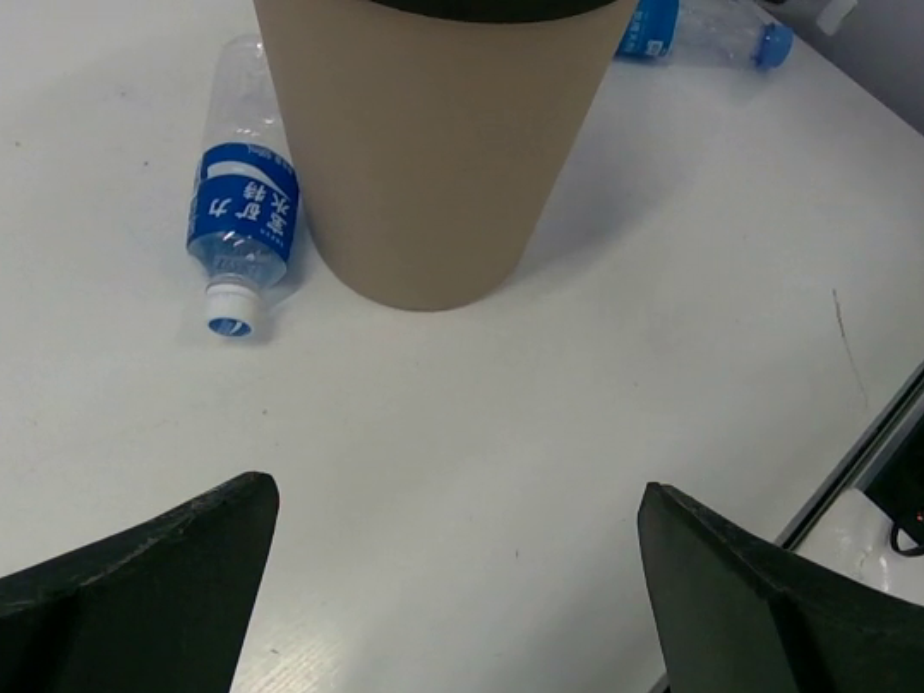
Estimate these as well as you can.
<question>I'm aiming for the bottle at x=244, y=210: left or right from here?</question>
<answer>The bottle at x=244, y=210 is positioned to the gripper's left.</answer>
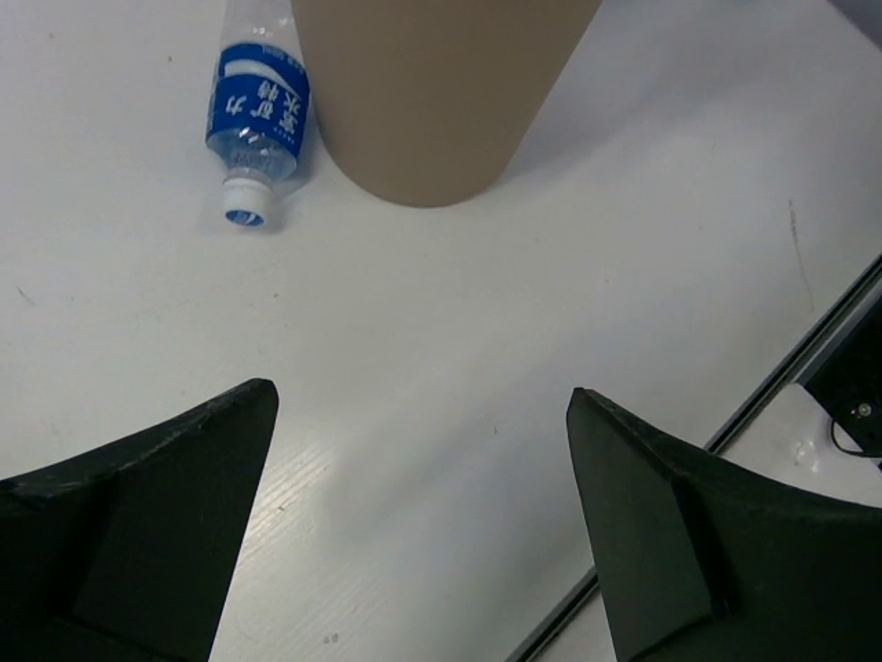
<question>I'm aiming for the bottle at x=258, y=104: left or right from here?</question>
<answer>The bottle at x=258, y=104 is positioned to the gripper's left.</answer>
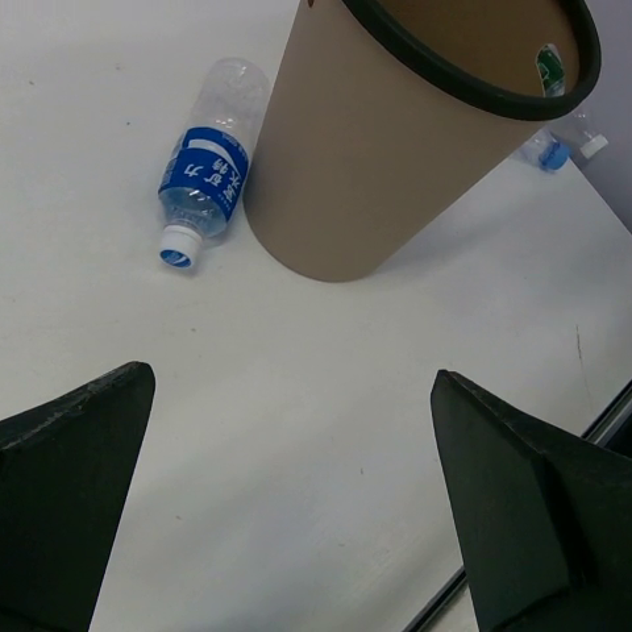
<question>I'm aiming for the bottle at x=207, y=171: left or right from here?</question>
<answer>The bottle at x=207, y=171 is positioned to the gripper's left.</answer>
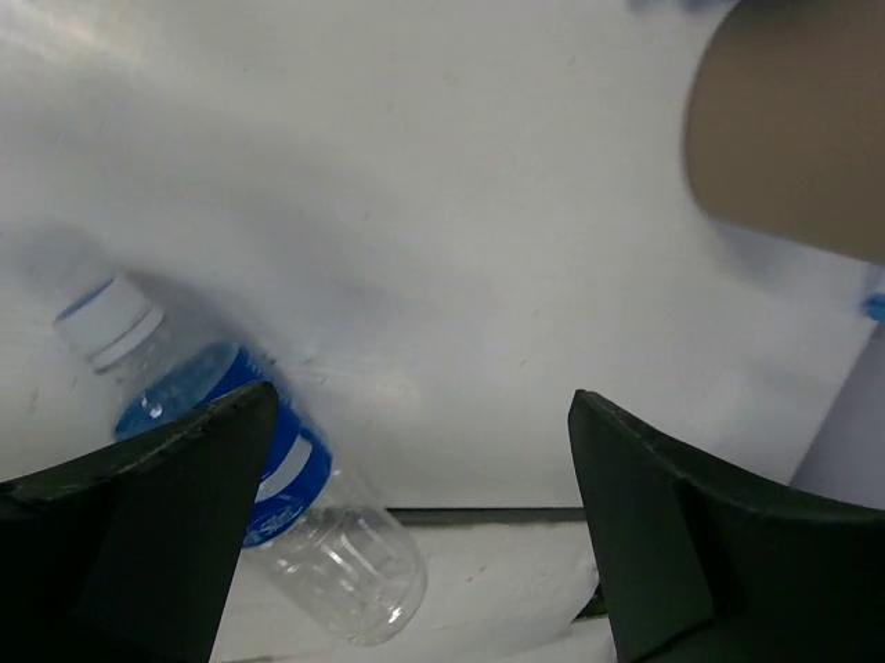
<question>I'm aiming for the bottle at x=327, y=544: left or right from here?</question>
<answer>The bottle at x=327, y=544 is positioned to the gripper's left.</answer>
